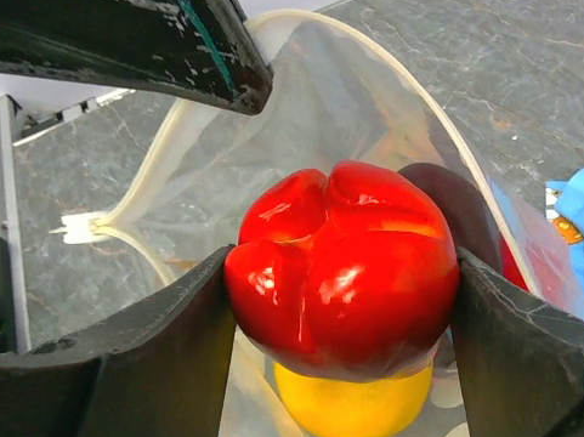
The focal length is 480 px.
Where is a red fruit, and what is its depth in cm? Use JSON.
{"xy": [342, 265], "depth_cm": 10.8}
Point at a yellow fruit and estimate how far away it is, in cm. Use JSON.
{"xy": [345, 413], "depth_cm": 20.1}
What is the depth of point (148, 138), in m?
0.480
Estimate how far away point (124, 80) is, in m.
0.124
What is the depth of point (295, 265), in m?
0.114
